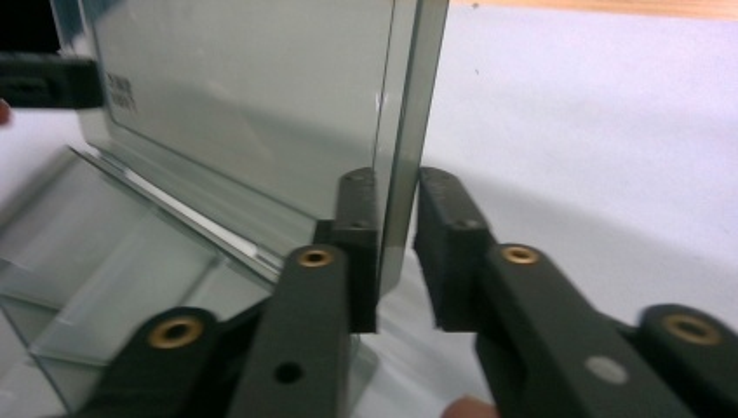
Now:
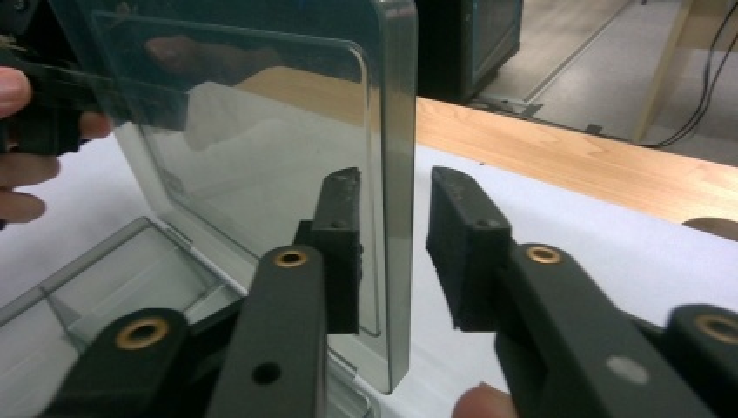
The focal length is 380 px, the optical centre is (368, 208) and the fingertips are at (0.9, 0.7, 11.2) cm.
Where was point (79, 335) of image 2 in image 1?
[18, 296]
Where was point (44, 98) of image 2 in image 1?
out of view
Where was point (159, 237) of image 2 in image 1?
[93, 172]
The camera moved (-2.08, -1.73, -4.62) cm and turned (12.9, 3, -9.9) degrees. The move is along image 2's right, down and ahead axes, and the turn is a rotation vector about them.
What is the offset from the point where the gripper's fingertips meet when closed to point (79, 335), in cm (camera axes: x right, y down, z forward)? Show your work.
In image 1: (18, 296)
Lens distortion: small
Without the rotation = (18, 296) rotated by (-12.9, -3, 9.9) degrees = (-65, 326)
Disparity in x = -65 - 79 = -144 px
Pixels from centre = -65 - 368 = -433 px
Depth = (focal length * move right - pixels from centre * move ahead) / disparity = (380 * (-2.08) - (-433) * (-4.62)) / (-144) = (-790.4 - 2000.46) / (-144) = -2790.86 / (-144) = 19.4 cm
Right of the camera ~ -15.0 cm
Down from the camera ~ 6.5 cm
Offset = (right, down, depth) - fingertips = (-15.0, 6.5, 19.4) - (0.9, 0.7, 11.2) = (-15.9, 5.8, 8.2) cm
Would the fingertips close on that exact spot? no
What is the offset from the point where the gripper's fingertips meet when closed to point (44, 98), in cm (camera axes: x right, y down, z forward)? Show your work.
In image 1: out of view, so can't triangulate
Estimated depth ~ 19.7 cm
Right of the camera ~ -17.0 cm
Down from the camera ~ -5.8 cm
Offset = (right, down, depth) - fingertips = (-17.0, -5.8, 19.7) - (0.9, 0.7, 11.2) = (-17.9, -6.5, 8.5) cm
Would the fingertips close on that exact spot? no
